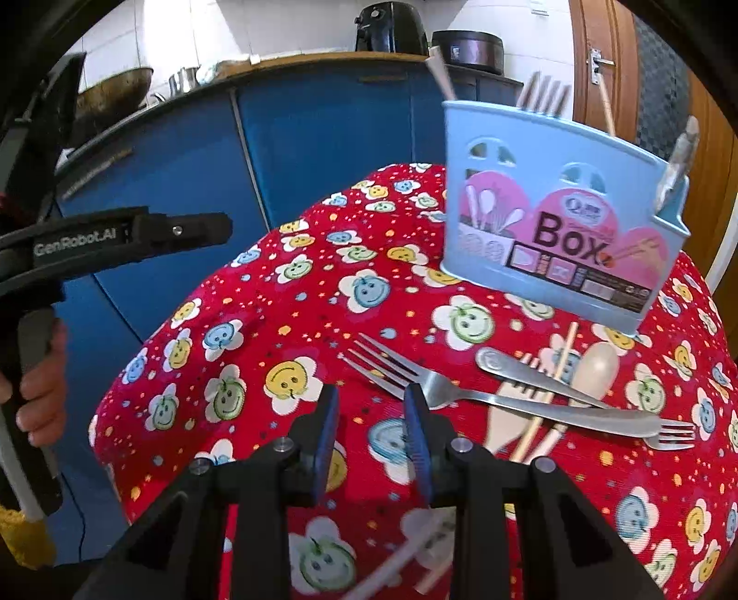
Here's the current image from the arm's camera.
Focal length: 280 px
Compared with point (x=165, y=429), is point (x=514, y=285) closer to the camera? No.
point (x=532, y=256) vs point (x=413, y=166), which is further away point (x=413, y=166)
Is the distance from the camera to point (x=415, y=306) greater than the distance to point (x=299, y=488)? Yes.
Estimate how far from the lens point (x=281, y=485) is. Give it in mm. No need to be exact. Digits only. 62
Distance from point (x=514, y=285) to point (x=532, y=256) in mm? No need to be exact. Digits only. 30
